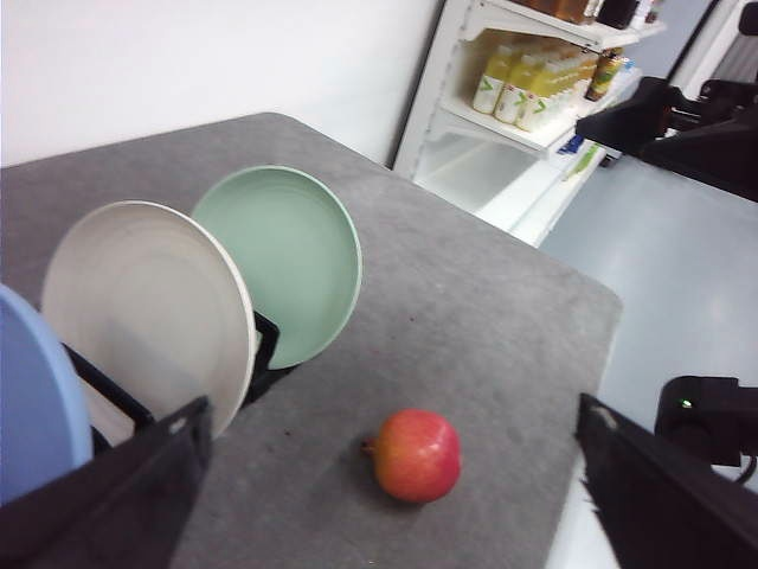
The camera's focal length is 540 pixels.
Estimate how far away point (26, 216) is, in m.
0.645
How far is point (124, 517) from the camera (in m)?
0.090
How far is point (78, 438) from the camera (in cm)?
28.9
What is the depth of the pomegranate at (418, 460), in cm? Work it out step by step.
True span: about 7.8 cm
Endpoints: (395, 414), (437, 498)
Span in the image = sqrt((437 - 395)^2 + (498 - 414)^2) = 94 px
Distance from the camera = focal length * true span / span in the image = 540 * 7.8 / 94 = 44.8 cm
